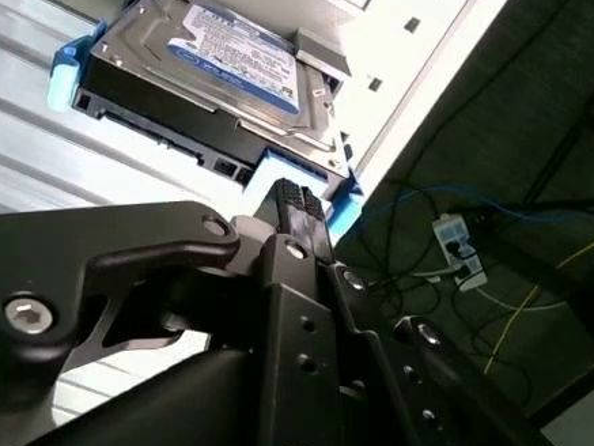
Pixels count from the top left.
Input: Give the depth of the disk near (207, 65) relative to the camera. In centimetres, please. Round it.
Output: That's 21 cm.
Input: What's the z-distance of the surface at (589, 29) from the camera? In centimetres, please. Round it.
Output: About 114 cm from the camera.
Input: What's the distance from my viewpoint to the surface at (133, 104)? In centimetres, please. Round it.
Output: The surface at (133, 104) sits about 18 cm away.
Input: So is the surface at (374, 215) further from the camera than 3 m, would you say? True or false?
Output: false
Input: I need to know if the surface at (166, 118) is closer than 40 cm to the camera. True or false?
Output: true
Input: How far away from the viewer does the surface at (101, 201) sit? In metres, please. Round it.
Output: About 0.38 m.
